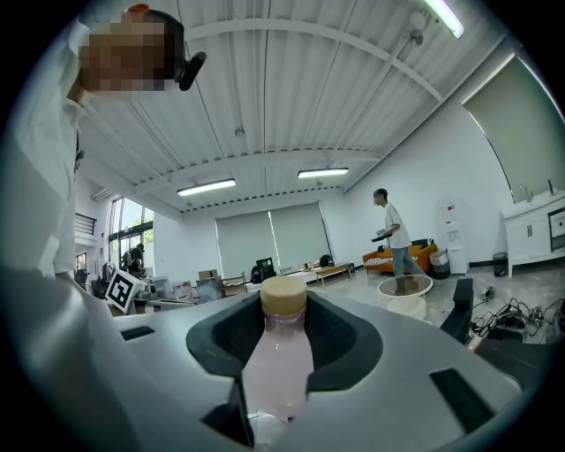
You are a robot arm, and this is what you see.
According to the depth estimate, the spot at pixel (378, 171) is 9.8 ft from the camera.
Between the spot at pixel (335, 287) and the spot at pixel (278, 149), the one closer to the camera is the spot at pixel (278, 149).
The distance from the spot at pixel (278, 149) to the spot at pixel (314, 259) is 11.2 ft.
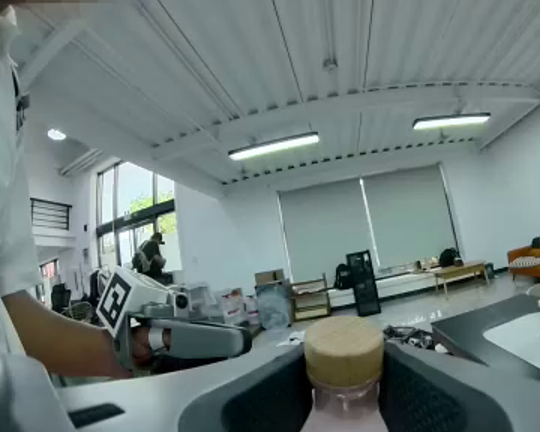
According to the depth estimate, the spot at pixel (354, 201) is 14.4 ft from the camera.
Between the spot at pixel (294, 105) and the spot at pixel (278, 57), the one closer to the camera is the spot at pixel (278, 57).
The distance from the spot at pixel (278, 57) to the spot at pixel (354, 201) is 10.4 ft.
